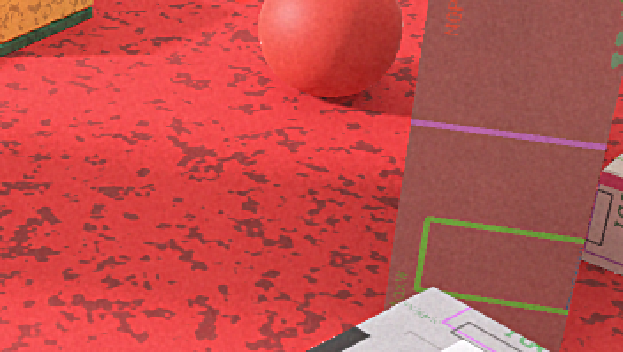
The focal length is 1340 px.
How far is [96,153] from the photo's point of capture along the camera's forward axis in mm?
558

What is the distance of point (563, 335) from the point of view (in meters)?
0.469

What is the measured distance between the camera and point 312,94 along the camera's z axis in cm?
61.8

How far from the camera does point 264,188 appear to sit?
1.783 feet

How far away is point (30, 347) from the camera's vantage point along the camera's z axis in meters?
0.431
